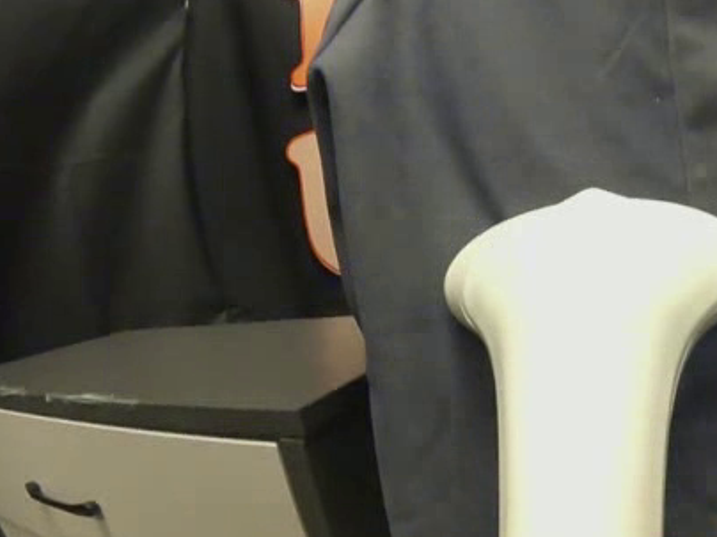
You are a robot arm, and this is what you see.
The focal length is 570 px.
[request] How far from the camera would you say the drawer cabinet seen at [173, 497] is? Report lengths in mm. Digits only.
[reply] 315
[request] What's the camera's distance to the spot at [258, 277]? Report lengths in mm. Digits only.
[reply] 1192
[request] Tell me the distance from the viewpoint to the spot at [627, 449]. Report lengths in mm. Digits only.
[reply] 108
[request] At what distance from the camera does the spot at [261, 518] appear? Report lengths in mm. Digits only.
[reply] 279
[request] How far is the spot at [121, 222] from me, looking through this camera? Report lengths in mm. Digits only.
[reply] 1061
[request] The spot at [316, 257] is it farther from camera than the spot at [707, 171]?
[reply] Yes.
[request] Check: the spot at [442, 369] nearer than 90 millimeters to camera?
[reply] No.
